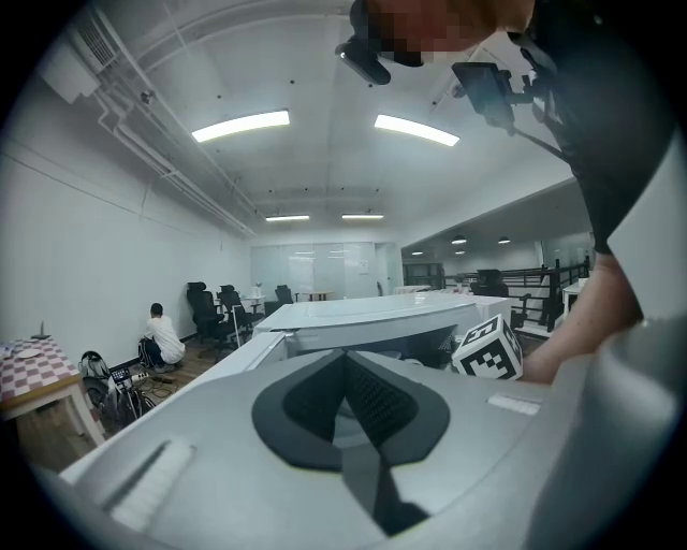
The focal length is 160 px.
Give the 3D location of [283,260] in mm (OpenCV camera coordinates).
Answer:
(-2123, -423, 5626)

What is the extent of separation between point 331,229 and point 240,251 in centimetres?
334.3

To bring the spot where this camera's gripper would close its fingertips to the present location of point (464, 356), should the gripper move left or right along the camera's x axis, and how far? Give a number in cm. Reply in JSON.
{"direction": "right", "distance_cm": 13.7}

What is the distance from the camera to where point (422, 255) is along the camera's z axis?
5928 millimetres

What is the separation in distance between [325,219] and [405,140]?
3794 mm

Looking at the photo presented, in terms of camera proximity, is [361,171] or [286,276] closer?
[361,171]

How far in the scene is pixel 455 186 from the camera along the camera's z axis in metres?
3.084

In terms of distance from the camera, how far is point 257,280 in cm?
547.3

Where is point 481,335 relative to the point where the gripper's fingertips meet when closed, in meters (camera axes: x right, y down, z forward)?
(0.169, 0.028, 0.052)

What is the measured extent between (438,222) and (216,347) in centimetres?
580.7

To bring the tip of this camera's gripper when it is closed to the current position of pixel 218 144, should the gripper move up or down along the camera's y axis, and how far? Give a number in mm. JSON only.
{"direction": "up", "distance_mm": 2620}

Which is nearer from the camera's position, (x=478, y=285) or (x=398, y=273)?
(x=478, y=285)

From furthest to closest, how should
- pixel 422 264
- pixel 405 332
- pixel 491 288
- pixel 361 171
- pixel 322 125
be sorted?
pixel 422 264 > pixel 361 171 > pixel 322 125 > pixel 491 288 > pixel 405 332

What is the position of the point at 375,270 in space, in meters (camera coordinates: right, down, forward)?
(1.206, -0.078, 5.985)

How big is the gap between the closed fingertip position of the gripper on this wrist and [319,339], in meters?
0.121

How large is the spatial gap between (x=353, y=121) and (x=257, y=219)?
4806 millimetres

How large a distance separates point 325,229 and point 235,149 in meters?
3.810

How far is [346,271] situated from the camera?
585.3 centimetres

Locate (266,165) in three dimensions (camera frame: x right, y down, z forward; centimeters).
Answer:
(-182.5, -255.2, 326.9)

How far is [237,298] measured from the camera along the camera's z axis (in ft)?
10.507

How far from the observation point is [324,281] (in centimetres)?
574.6

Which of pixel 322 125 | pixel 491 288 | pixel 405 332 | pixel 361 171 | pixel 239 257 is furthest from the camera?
pixel 239 257

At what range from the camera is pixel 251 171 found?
3365 mm

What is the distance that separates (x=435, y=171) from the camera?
355.0 centimetres

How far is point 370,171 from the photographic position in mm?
3821

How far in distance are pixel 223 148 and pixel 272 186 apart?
5.931ft

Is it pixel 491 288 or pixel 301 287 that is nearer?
pixel 491 288
